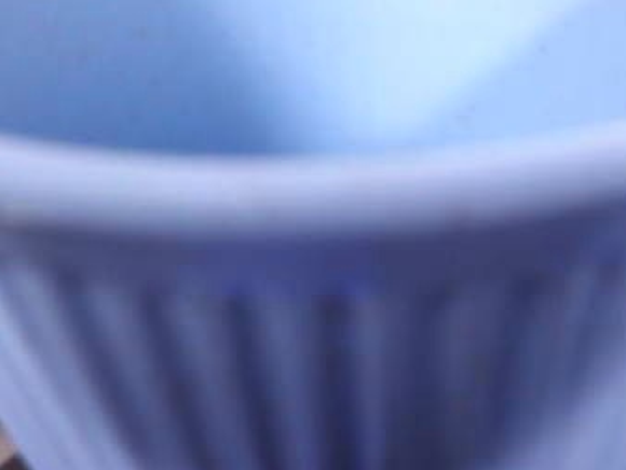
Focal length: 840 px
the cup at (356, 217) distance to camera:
4.5 cm.
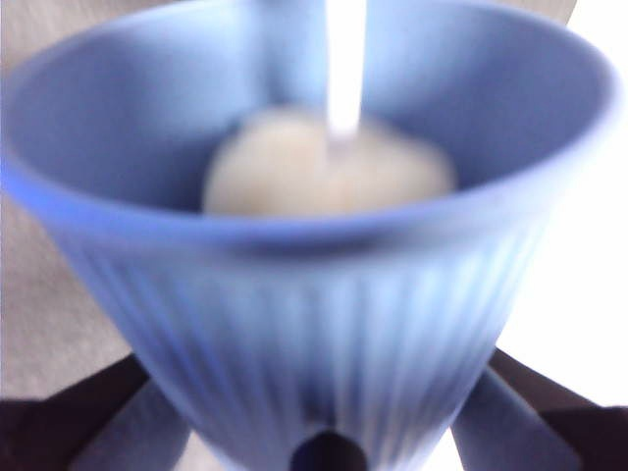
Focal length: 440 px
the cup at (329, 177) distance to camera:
10.6 cm.
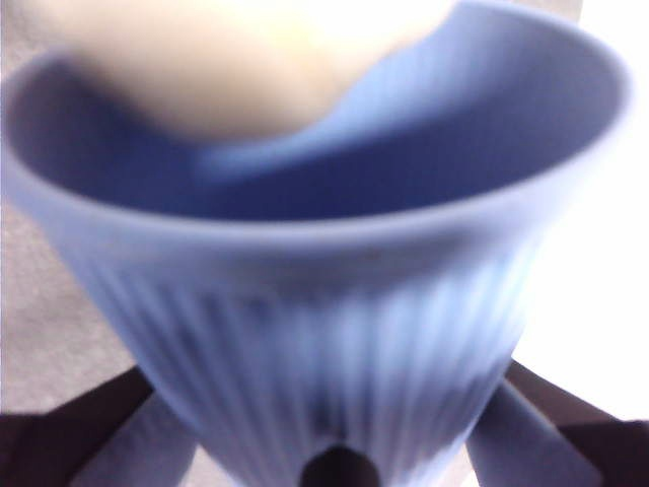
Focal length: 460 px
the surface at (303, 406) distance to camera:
6.4 cm.
